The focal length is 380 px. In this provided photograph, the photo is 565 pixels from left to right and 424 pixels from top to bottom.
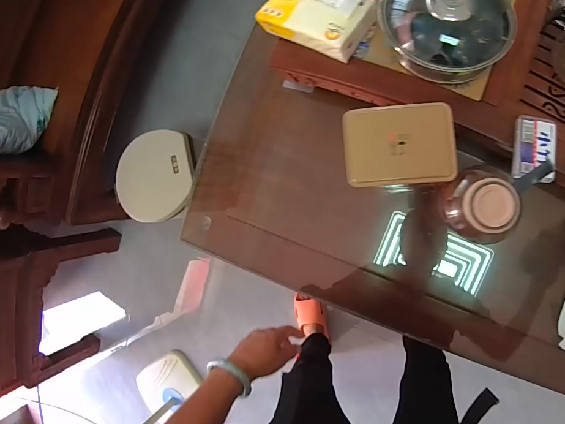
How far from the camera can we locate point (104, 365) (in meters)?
1.610

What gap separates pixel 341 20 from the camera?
0.436 m

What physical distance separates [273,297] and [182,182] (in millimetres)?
562

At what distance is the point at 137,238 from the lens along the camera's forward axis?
4.517 feet

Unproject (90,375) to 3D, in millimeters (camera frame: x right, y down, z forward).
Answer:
(-1060, 779, 1661)

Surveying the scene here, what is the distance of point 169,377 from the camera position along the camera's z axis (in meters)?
1.331

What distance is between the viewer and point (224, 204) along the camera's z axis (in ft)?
2.293

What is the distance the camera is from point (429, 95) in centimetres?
46.9

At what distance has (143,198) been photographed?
3.061 feet

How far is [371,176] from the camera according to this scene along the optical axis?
0.426 meters

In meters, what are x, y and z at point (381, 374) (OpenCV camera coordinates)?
(0.301, 0.505, 1.062)

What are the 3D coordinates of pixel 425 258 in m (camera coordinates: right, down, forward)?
(0.447, 0.140, 1.117)

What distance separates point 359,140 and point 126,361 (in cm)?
151.8

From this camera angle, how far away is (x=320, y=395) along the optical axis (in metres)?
0.700

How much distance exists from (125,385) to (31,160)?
105.9cm
